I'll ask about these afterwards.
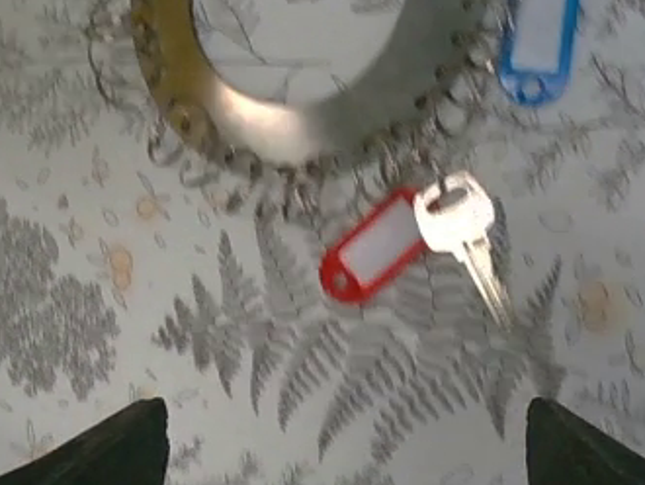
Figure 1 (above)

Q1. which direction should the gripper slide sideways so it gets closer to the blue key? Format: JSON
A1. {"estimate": "right"}

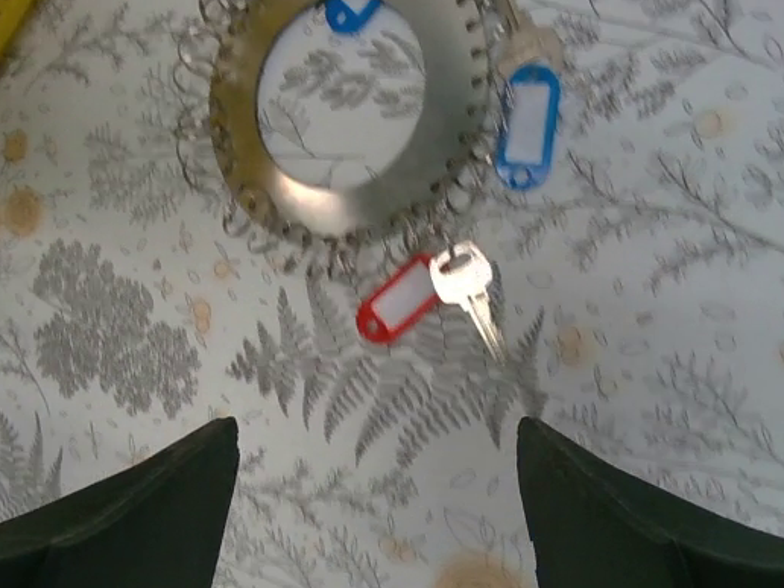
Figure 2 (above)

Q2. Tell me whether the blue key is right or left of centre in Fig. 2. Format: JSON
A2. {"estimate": "right"}

